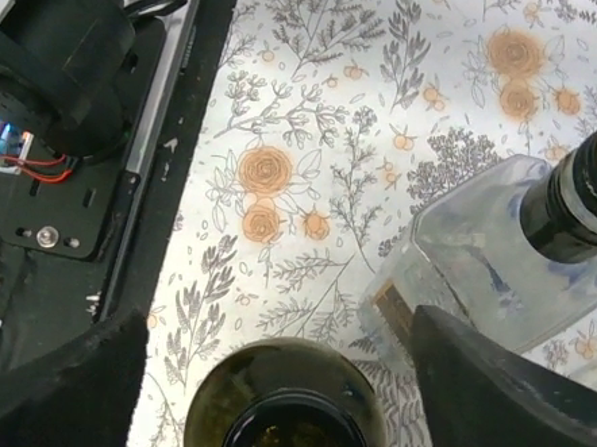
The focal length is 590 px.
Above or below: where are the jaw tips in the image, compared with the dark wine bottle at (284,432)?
Above.

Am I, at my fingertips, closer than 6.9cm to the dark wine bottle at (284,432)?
Yep.

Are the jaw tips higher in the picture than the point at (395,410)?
Yep.

